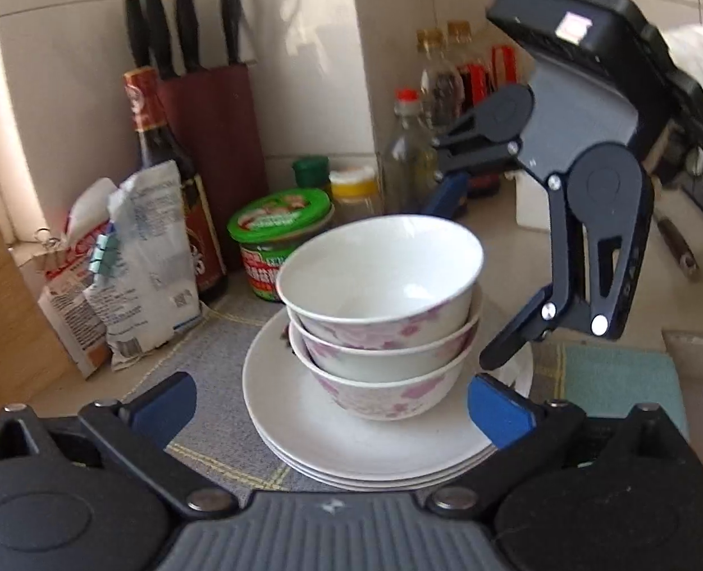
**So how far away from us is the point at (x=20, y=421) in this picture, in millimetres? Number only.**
69

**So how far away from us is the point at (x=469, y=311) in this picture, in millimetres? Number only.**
199

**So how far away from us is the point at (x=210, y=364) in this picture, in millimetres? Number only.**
291

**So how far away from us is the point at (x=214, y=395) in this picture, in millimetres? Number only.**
263

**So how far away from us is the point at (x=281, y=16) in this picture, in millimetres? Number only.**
402

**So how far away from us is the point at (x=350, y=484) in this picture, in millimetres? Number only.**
184

